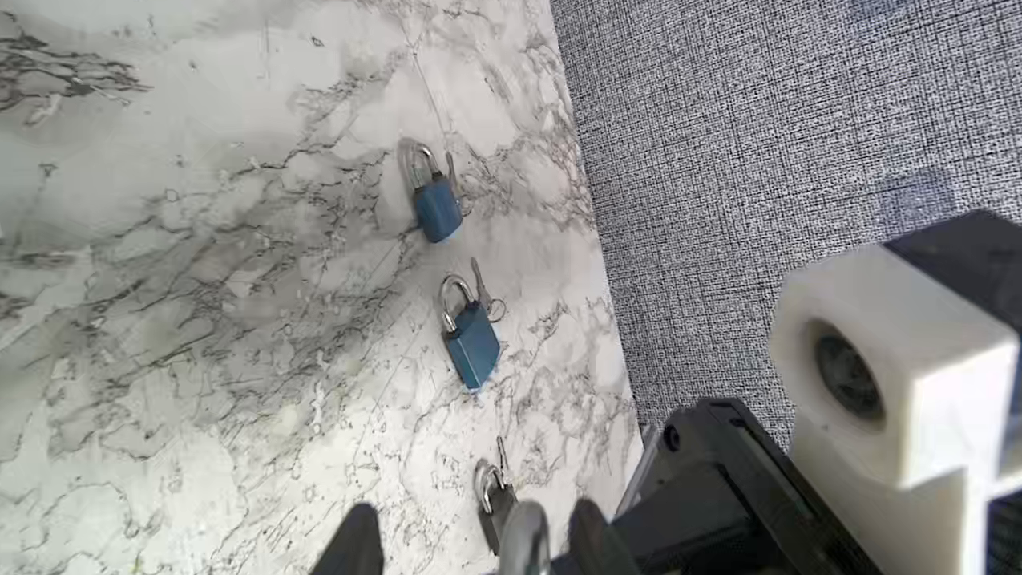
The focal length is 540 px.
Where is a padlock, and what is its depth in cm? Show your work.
Position in the image: (435, 200)
Endpoints: (427, 147), (443, 239)
Size in the image = √((443 − 427)² + (239 − 147)²) = 93 px
Real size ≈ 6.2 cm
Distance = focal length × real size ÷ size in the image = 540 × 6.2 ÷ 93 = 36.0 cm
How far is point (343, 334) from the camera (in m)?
0.287
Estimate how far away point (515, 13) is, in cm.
59.1
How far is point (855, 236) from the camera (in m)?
0.620
